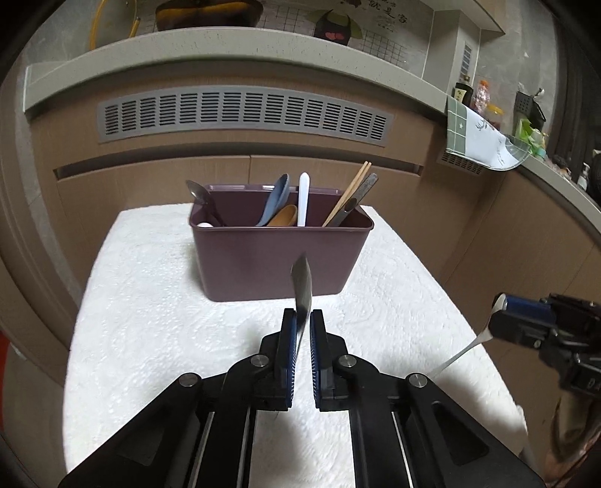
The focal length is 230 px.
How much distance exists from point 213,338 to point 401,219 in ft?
1.941

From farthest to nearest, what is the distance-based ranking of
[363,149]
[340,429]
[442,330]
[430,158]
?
[430,158]
[363,149]
[442,330]
[340,429]

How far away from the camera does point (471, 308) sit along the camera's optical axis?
2.533ft

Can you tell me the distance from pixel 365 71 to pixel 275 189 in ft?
0.995

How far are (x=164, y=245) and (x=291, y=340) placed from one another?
0.301m

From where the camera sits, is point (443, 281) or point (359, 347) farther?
point (443, 281)

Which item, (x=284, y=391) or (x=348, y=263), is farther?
(x=348, y=263)

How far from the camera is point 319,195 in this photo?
28.1cm

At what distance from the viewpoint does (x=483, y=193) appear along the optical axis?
674 mm

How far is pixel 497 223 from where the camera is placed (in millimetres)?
637

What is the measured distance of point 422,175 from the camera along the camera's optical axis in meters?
0.539

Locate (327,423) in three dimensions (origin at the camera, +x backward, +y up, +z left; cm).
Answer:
(-16.8, -15.5, -2.4)

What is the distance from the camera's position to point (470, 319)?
2.549ft

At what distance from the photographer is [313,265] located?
0.250 meters

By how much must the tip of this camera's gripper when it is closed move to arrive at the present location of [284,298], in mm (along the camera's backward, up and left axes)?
(-148, -20, 20)

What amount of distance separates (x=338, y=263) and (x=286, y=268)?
6.0 centimetres

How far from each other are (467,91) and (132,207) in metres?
1.294

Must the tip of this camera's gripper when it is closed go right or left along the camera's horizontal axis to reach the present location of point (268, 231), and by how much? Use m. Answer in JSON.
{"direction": "left", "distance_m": 0.029}

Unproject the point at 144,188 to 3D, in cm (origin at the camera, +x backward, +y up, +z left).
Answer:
(-35.8, 12.6, 30.4)

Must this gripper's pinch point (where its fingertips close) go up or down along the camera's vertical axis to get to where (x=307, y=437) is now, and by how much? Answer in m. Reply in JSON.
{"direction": "down", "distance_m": 0.126}

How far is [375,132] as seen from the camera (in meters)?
0.429

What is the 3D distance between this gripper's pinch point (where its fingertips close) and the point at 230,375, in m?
0.065

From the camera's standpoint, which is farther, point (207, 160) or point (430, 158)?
point (430, 158)

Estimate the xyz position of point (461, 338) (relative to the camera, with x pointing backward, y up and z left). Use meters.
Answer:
(-0.261, -0.124, -0.234)

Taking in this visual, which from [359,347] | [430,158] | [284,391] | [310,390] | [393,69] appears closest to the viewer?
[284,391]

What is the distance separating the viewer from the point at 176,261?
0.949 feet

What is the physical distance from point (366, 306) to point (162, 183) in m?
0.412
